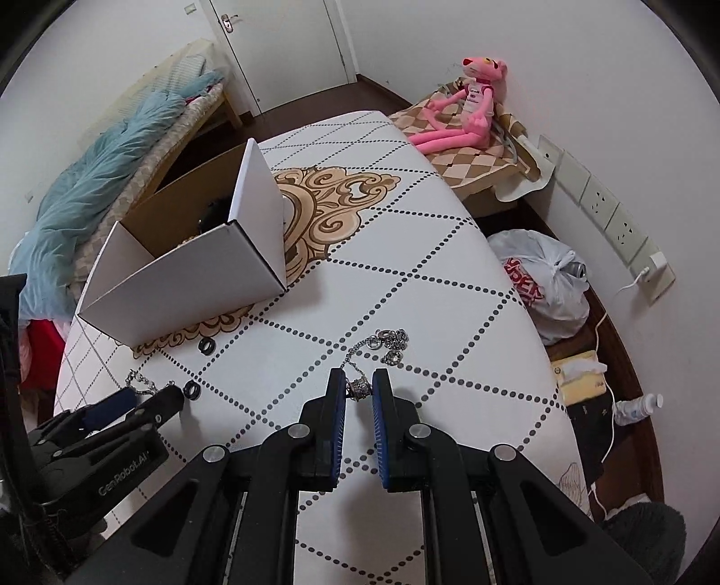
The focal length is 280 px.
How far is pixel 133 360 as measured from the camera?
193 millimetres

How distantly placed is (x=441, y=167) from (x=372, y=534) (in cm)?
68.2

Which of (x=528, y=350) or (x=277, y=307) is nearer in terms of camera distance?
(x=528, y=350)

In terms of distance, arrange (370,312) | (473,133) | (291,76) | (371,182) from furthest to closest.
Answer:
1. (291,76)
2. (473,133)
3. (371,182)
4. (370,312)

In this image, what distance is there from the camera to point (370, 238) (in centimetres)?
19.6

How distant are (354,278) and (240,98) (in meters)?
2.458

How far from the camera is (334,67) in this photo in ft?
5.400

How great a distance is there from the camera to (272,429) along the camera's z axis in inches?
5.56

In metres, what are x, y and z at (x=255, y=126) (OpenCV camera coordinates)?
(-0.769, -1.350, 1.669)

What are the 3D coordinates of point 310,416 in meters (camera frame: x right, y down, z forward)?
(-0.016, 0.037, 0.086)

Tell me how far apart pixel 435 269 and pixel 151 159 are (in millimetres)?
1054

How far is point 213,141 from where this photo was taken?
176.3cm

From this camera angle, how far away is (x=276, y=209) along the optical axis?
21.6 cm

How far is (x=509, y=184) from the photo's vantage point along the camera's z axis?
52.7 centimetres

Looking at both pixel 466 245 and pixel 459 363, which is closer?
pixel 459 363

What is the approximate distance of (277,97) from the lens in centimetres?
177.3

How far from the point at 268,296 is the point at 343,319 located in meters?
0.058
